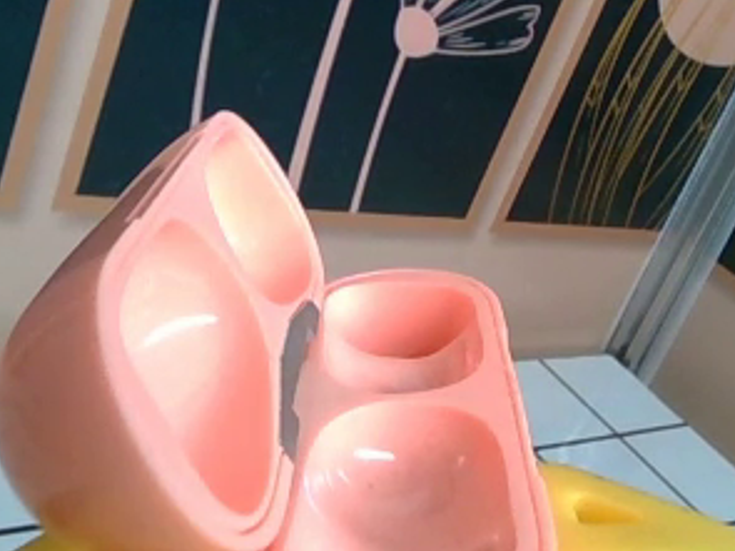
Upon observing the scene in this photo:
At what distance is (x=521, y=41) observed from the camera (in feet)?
2.227

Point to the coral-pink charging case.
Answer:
(352, 497)

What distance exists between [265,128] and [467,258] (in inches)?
9.35

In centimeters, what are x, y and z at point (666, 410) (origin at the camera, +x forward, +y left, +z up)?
(85.3, -25.5, -11.3)

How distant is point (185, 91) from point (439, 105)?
0.623ft

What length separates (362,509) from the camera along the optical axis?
0.251 ft

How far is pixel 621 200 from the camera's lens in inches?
33.38

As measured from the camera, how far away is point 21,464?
0.068 meters

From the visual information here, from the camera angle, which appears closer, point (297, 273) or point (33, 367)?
point (33, 367)

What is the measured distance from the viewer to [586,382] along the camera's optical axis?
845 millimetres

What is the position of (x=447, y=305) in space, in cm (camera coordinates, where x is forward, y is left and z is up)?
(10.6, -0.9, -0.3)

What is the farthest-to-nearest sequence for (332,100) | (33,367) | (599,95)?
1. (599,95)
2. (332,100)
3. (33,367)

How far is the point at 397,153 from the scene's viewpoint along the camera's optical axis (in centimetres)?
67.7

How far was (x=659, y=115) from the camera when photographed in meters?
0.811

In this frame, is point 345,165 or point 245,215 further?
point 345,165

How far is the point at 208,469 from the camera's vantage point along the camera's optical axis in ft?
0.230

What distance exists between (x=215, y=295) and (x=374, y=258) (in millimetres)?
640

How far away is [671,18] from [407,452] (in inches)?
29.20
